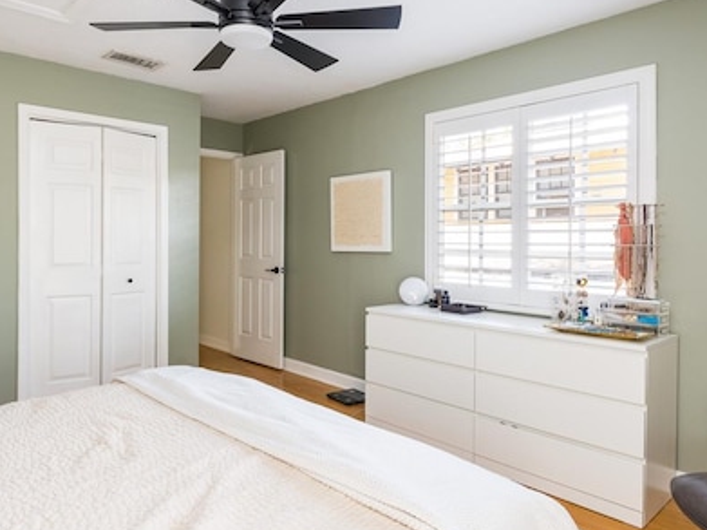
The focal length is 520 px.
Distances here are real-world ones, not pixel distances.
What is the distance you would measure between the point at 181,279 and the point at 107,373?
92cm

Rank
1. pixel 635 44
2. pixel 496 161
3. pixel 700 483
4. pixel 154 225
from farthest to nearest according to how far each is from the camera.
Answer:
1. pixel 154 225
2. pixel 496 161
3. pixel 635 44
4. pixel 700 483

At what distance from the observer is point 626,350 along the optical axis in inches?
98.4

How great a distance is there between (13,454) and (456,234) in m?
2.90

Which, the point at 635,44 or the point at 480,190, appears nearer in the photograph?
the point at 635,44

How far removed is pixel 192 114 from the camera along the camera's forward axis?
4.27 metres

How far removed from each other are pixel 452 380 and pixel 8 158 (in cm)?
323

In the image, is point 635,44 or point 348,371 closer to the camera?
point 635,44

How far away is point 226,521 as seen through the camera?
4.02ft

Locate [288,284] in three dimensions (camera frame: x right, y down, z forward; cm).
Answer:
(-64, 19, 502)

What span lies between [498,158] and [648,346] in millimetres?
1490

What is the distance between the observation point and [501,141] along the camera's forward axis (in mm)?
3422

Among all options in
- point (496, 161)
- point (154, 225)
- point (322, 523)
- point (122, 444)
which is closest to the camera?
point (322, 523)

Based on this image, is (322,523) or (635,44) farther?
(635,44)

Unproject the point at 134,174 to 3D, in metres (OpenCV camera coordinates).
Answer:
(-1.73, -0.72, 3.95)

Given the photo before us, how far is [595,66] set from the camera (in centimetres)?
301

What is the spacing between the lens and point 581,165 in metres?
3.08

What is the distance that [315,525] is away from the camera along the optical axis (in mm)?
1222

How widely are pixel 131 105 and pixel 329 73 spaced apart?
1.57 metres

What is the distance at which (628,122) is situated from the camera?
2.92 m

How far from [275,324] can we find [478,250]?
7.45ft

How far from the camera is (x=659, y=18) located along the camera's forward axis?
2793mm

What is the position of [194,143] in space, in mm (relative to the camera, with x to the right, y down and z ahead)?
(-1359, -1033, 4284)
